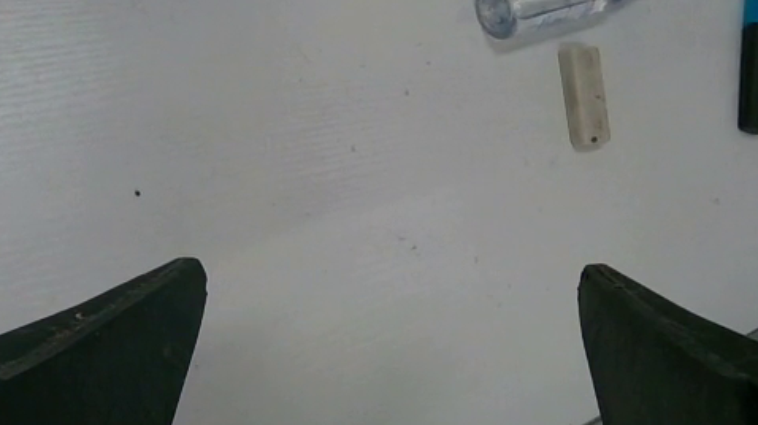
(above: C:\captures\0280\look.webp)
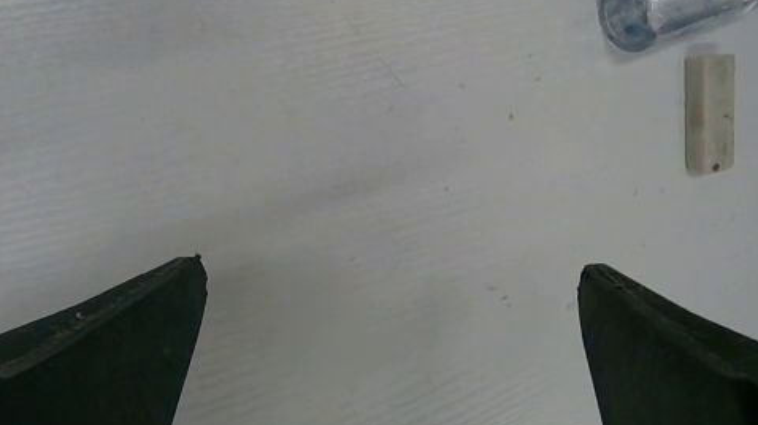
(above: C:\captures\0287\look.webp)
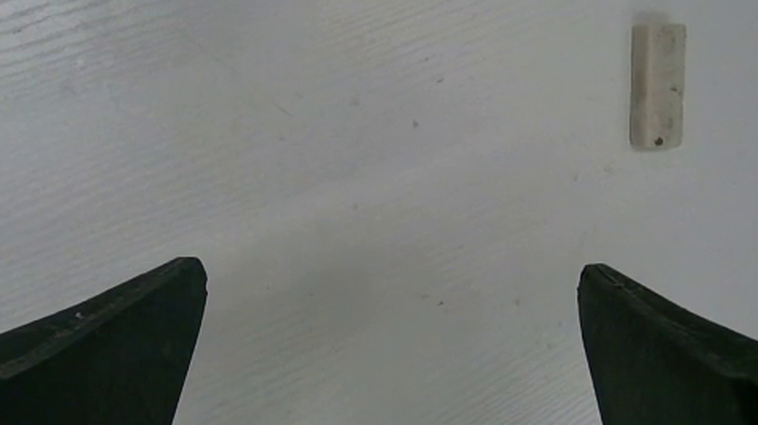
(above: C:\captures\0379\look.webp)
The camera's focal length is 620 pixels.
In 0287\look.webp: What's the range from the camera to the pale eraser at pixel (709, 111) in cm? About 28.0 cm from the camera.
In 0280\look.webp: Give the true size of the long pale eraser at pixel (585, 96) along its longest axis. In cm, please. About 5.8 cm.
